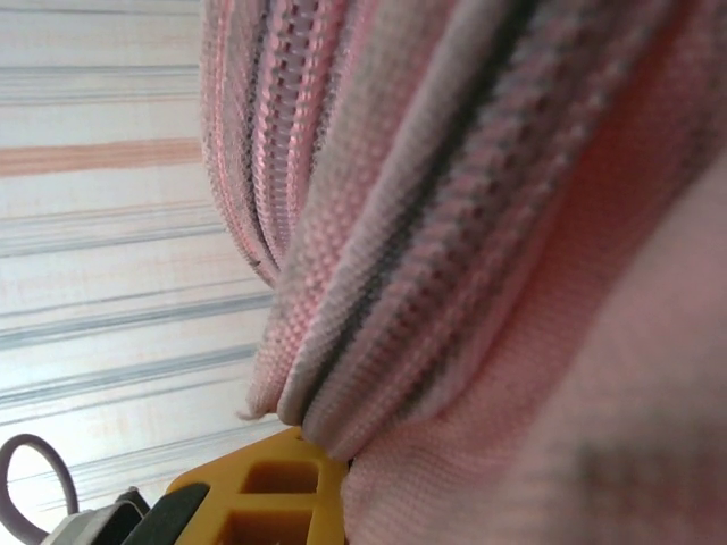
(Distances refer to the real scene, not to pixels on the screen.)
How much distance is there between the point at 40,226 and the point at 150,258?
0.138 meters

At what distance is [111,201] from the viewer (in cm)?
59.6

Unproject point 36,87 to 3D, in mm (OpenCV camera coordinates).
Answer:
(-419, -234, 560)

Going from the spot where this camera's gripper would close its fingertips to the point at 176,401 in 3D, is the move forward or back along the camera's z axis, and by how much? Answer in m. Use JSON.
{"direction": "forward", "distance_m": 0.525}

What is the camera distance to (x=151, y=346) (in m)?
0.610

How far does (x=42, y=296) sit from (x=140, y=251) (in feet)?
0.430

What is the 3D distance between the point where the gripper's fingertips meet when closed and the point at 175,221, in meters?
0.600

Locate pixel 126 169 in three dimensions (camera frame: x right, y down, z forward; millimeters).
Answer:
(-326, -139, 601)

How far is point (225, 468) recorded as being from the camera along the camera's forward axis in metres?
0.068

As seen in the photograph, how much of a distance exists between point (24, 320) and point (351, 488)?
667mm

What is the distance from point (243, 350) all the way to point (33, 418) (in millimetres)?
274

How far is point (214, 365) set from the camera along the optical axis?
2.075 feet

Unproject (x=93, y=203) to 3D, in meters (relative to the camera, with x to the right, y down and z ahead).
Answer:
(-0.364, -0.090, 0.589)

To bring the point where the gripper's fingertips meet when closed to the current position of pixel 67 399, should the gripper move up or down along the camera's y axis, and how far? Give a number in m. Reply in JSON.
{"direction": "down", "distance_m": 0.133}

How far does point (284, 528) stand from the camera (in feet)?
0.199

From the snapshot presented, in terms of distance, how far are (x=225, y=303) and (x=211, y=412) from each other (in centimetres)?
15.7

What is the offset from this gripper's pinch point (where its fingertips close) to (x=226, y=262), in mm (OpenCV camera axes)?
(-201, -48, 545)

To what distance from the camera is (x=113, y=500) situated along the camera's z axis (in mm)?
593

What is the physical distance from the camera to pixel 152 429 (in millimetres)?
609

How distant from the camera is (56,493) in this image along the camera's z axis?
57.2cm

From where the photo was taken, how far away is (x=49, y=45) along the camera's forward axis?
1.855ft

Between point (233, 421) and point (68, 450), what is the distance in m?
0.210
